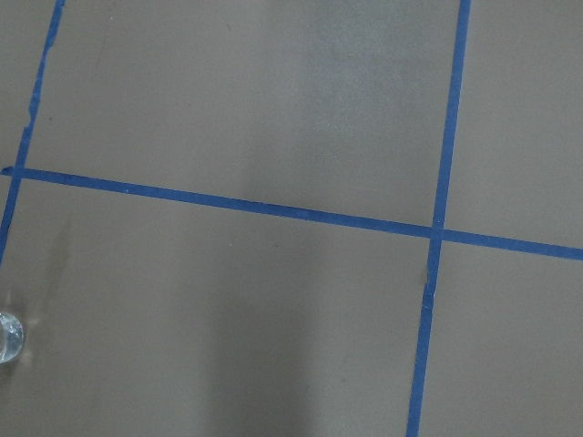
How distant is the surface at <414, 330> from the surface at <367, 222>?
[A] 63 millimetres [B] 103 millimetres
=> B
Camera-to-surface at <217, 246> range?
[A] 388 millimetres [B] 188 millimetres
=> A
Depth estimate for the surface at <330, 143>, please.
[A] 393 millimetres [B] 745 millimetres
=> A
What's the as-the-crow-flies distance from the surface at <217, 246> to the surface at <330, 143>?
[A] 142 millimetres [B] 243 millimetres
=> A
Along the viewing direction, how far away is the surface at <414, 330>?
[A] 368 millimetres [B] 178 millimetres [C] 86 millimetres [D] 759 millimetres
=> A
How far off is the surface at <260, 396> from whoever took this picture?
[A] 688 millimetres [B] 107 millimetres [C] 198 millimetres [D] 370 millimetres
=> D
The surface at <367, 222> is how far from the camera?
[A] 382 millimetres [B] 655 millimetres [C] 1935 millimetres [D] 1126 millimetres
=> A
